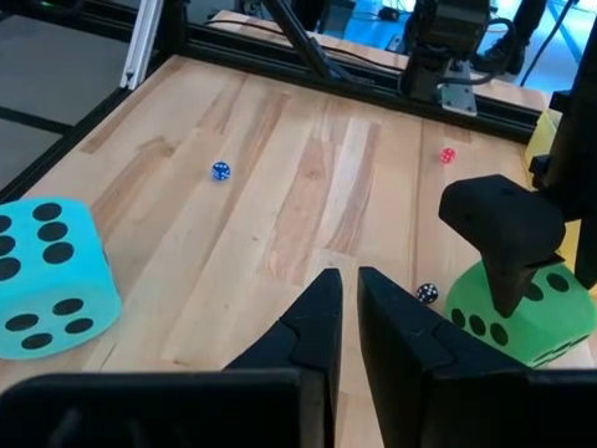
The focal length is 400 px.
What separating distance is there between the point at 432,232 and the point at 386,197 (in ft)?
0.21

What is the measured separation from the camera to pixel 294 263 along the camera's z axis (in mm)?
373

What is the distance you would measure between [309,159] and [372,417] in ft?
0.94

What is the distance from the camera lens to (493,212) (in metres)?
0.20

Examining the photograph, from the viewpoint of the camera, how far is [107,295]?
0.28m

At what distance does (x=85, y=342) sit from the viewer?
0.30 meters

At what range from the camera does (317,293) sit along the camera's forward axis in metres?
0.09

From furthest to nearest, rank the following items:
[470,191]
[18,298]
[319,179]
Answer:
[319,179], [18,298], [470,191]

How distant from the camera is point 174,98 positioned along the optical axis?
52.3 cm

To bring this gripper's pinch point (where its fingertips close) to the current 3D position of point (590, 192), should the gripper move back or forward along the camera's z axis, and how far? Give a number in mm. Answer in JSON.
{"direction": "forward", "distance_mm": 113}

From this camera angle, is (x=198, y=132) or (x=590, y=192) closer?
(x=590, y=192)

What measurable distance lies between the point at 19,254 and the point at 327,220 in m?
0.26

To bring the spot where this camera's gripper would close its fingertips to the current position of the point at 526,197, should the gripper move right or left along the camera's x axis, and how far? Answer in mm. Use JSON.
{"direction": "right", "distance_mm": 108}

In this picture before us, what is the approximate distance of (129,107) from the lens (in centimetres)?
49.8

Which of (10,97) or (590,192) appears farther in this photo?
(10,97)

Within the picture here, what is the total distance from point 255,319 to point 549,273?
0.23 m

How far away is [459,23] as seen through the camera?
1.505 feet

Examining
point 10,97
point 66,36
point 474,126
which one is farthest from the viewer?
point 66,36

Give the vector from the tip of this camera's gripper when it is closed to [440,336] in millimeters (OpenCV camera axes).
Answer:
(8, 2, -40)

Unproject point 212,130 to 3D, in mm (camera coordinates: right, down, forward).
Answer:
(-103, -112, 489)

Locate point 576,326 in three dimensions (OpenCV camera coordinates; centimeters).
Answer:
(19.2, 7.1, 26.9)

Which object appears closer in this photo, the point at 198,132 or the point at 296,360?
the point at 296,360

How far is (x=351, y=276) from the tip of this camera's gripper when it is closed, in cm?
26.5

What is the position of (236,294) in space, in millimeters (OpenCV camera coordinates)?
(-51, 59, 344)

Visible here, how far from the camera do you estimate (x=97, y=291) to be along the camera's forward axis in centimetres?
26.9

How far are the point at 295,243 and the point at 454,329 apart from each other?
1.042 ft

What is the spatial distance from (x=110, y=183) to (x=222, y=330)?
198mm
